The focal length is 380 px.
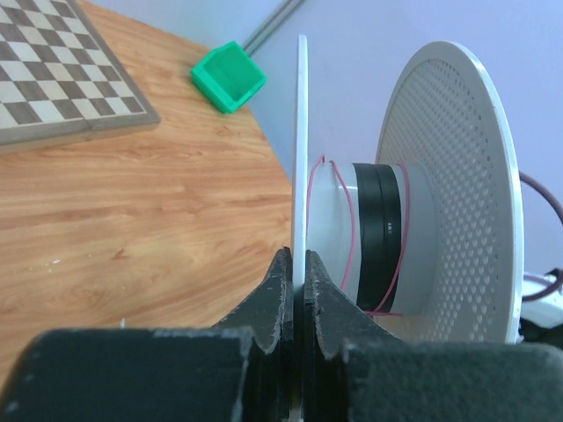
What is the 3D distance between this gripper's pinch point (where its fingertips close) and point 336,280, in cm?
2.6

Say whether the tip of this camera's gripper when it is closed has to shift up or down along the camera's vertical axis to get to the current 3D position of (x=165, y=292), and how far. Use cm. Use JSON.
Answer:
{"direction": "down", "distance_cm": 8.9}

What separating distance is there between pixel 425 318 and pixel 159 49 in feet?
2.697

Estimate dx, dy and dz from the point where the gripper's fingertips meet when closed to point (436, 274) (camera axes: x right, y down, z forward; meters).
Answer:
(0.059, 0.008, 0.008)

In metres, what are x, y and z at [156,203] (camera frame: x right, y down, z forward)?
(-0.188, -0.011, 0.584)

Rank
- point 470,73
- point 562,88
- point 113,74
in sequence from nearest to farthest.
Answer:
point 470,73, point 113,74, point 562,88

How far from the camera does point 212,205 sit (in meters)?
0.675

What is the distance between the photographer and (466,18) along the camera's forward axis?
771 mm

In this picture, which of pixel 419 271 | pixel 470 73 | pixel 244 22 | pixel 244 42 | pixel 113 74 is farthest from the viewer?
pixel 244 42

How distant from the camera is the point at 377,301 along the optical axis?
17.0 centimetres

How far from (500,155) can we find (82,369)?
12.2 centimetres

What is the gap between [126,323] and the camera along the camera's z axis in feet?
1.475

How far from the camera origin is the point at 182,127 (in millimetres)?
732

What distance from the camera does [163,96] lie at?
0.735 meters

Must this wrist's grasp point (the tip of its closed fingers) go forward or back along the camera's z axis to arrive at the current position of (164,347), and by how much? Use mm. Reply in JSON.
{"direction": "back", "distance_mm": 116}

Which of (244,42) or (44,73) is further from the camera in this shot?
(244,42)

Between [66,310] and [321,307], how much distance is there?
0.409 metres

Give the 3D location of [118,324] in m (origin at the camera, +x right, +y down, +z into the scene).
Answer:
(-0.186, 0.131, 0.443)

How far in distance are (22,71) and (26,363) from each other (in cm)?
59.1

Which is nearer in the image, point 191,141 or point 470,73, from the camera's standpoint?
point 470,73

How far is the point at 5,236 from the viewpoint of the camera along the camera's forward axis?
0.408 m

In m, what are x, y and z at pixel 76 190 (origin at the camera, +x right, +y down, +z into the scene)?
(-0.260, -0.026, 0.495)

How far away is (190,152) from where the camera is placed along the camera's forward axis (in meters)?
0.709

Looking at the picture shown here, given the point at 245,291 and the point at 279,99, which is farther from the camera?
the point at 279,99

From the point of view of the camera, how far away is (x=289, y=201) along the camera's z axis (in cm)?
88.1

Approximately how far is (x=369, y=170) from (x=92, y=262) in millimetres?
397

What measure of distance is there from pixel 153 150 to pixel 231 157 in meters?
0.194
